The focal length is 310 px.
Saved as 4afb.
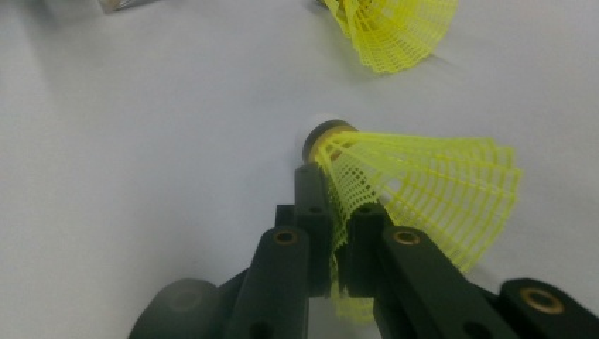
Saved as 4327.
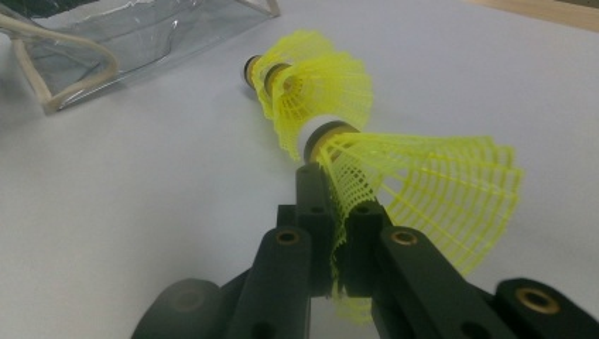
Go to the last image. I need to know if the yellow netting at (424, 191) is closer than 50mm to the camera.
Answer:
no
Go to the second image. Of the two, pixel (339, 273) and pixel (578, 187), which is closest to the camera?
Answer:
Pixel (339, 273) is nearer the lens.
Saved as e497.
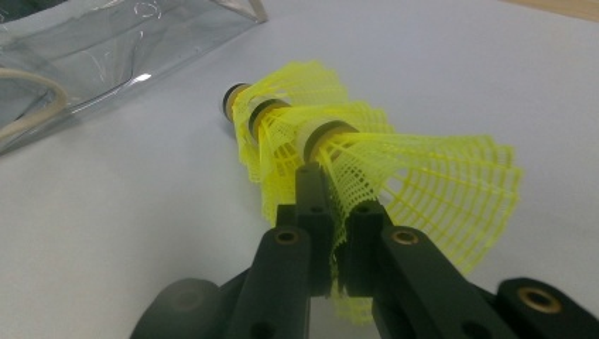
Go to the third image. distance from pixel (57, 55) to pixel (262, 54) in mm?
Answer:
The distance is about 207mm.
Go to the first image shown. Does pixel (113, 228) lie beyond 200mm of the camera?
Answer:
no
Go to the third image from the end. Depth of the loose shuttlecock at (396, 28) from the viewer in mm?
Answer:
Looks like 194mm.
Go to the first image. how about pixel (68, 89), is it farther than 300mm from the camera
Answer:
no
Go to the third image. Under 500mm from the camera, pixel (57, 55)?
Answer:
yes
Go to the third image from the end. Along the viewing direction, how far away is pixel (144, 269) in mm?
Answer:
Depth: 124mm.
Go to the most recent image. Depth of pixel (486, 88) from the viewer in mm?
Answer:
Roughly 193mm.
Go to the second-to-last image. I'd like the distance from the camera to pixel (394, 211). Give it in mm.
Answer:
Looks like 137mm.
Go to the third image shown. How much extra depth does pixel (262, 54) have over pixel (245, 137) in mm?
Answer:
88mm behind.
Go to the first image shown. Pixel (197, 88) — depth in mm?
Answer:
Roughly 189mm from the viewpoint.
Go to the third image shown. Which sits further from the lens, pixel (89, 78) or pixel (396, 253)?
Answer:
Looks like pixel (89, 78).
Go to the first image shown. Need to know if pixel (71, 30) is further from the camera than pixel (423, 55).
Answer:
yes
